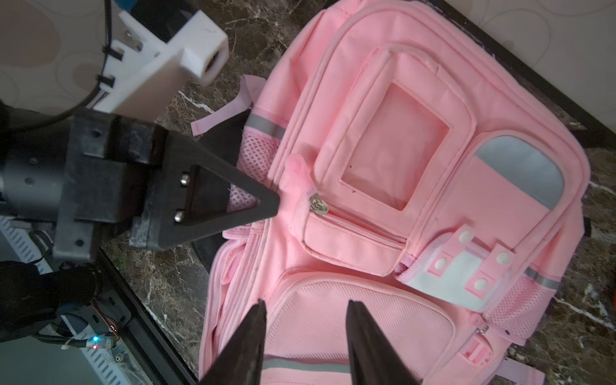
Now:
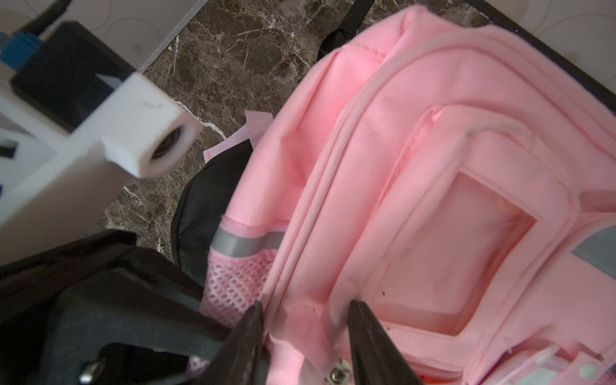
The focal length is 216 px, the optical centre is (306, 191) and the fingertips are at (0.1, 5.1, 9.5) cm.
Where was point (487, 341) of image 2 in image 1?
[424, 220]
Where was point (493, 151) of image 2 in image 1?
[412, 70]
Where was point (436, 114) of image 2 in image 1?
[380, 49]
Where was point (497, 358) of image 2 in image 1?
[432, 235]
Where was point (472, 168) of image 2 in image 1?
[400, 81]
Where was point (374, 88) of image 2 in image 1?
[343, 30]
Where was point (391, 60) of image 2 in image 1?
[354, 15]
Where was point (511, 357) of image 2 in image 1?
[441, 234]
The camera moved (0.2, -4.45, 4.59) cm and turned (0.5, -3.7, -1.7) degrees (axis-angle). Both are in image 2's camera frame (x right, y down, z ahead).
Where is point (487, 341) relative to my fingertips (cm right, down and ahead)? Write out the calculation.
Same point in image 1: (424, 220)
Lens distortion: small
With the camera's turn undone = (424, 220) rotated by (-0.5, 3.7, 1.7) degrees = (442, 227)
Shift in y = 227 − 341 = -114 px
Pixels from centre = 227 − 191 = 36 px
Depth = (focal length × move down − pixels from centre × move ahead) / shift = (216 × (-4.45) − 36 × 4.59) / (-114) = (-961.2 − 165.24) / (-114) = -1126.44 / (-114) = 9.9 cm
Right of the camera ≈ 8.3 cm
Down from the camera ≈ 6.5 cm
From the fingertips = (right, down, depth) − fingertips = (8.3, 6.5, 9.9) − (0.1, 5.1, 9.5) = (8.2, 1.4, 0.4) cm
Between the fingers? no
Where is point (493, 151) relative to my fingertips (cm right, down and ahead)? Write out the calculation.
Same point in image 1: (412, 70)
Lens distortion: small, but non-square pixels can throw off triangulation
Depth ≈ 8.5 cm
Right of the camera = (x − centre x) × depth / focal length = (493 − 306) × 8.5 / 216 = 7.4 cm
Down from the camera = (y − centre y) × depth / focal length = (151 − 191) × 8.5 / 216 = -1.6 cm
From the fingertips = (right, down, depth) − fingertips = (7.4, -1.6, 8.5) − (0.1, 5.1, 9.5) = (7.3, -6.7, -1.0) cm
Between the fingers? no
